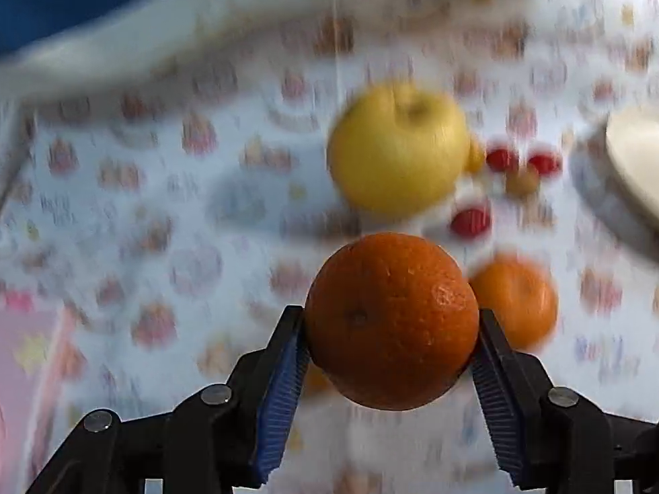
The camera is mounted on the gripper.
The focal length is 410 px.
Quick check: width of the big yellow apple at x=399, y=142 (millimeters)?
Around 82 millimeters across.
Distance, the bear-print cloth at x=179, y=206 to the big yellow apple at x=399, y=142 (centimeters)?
approx 17.5 centimeters
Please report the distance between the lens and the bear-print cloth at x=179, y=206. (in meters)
The camera is 0.281 meters from the bear-print cloth at x=179, y=206.
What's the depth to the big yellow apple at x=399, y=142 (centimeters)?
Looks like 22.3 centimeters.
